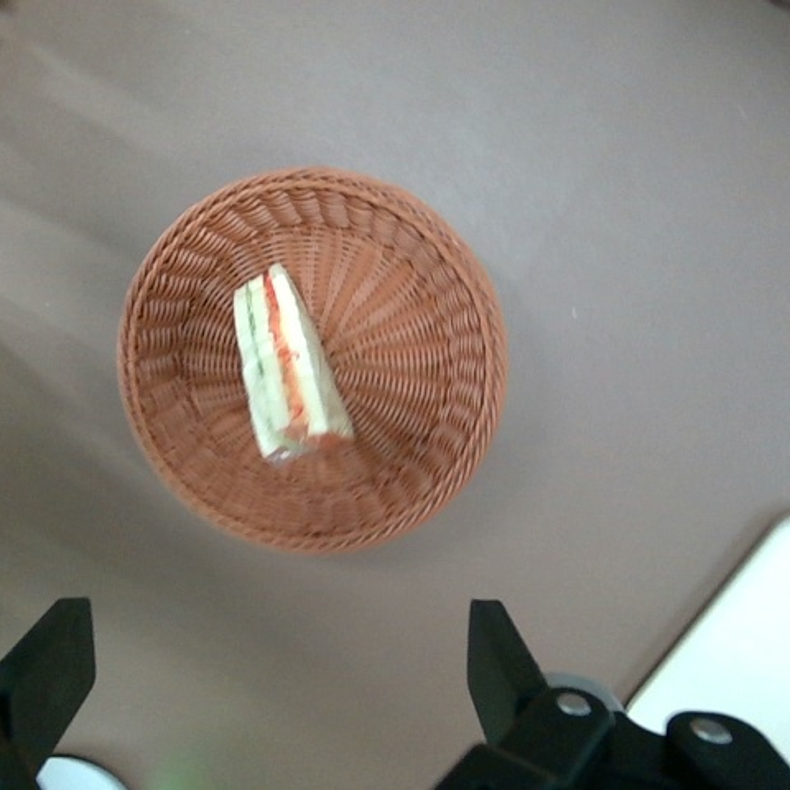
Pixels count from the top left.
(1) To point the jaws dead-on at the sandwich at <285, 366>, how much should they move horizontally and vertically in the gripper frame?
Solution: 19 millimetres left, 31 millimetres up
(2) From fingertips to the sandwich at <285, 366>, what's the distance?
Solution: 286 millimetres
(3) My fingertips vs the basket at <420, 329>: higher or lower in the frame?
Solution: lower
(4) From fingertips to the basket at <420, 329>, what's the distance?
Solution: 368 millimetres
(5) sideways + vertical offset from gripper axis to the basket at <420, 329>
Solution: 83 millimetres right, 52 millimetres up
